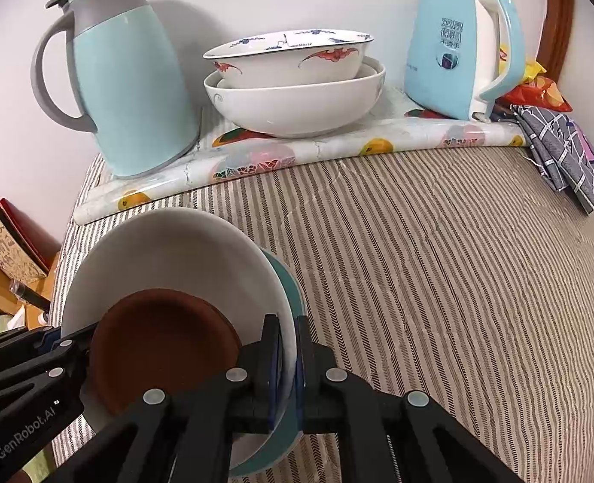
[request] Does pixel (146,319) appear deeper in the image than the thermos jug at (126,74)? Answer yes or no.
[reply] no
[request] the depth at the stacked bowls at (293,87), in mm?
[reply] 179 mm from the camera.
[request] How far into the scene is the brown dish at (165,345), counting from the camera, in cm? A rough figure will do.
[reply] Somewhere near 11 cm.
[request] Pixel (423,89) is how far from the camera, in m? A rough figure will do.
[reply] Pixel (423,89) sits about 0.29 m away.
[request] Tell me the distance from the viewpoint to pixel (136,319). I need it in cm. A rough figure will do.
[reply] Its depth is about 10 cm.
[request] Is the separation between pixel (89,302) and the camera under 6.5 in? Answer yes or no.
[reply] yes
